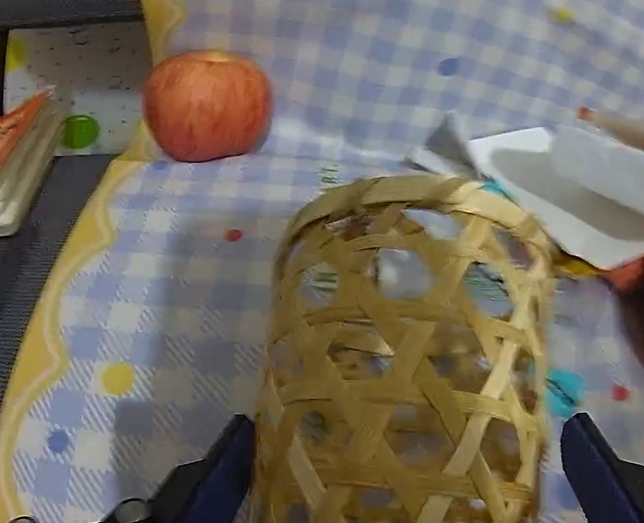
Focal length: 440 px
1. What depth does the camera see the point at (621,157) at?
approximately 174 millimeters
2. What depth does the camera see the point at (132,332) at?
approximately 174 millimeters
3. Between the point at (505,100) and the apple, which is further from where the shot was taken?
the point at (505,100)
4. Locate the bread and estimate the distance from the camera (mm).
I can't tell, because I don't see any bread.
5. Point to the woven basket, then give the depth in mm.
(398,461), 76 millimeters
